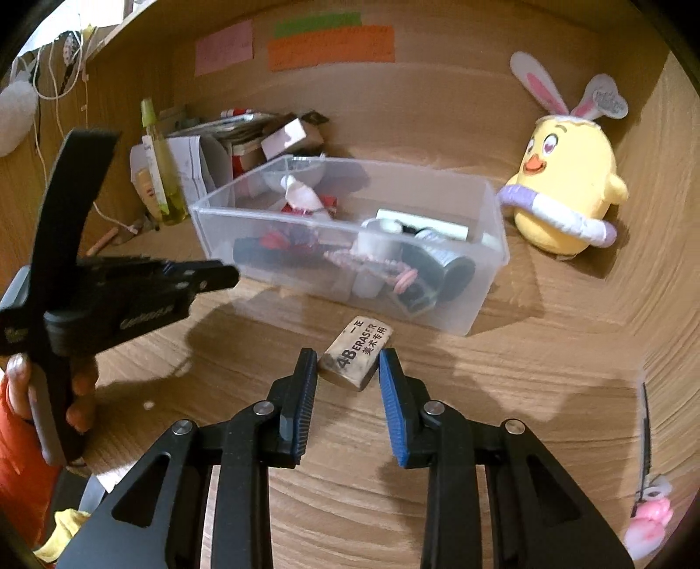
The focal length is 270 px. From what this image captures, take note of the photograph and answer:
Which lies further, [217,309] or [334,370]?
[217,309]

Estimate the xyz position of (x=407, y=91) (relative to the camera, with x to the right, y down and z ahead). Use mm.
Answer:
(90, -290, 308)

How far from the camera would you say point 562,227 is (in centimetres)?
19.3

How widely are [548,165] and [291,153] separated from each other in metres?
0.348

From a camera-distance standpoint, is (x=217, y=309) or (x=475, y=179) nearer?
(x=217, y=309)

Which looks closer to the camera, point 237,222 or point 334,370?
point 334,370

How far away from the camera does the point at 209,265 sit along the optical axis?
18.3 cm

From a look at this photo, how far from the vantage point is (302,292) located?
0.234 m

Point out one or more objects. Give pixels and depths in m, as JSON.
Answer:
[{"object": "eraser", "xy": [357, 351], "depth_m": 0.128}, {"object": "desk", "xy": [547, 394], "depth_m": 0.142}]

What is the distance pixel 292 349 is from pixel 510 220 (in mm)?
335

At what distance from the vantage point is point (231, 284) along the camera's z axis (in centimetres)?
19.7

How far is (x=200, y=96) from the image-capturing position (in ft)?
1.254

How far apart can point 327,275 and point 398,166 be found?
0.523ft

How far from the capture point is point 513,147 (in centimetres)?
30.4

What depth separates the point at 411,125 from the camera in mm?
343

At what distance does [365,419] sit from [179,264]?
166 mm

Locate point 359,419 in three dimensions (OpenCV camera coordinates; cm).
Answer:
(0.9, 7.7, 14.7)

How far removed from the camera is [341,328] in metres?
0.203
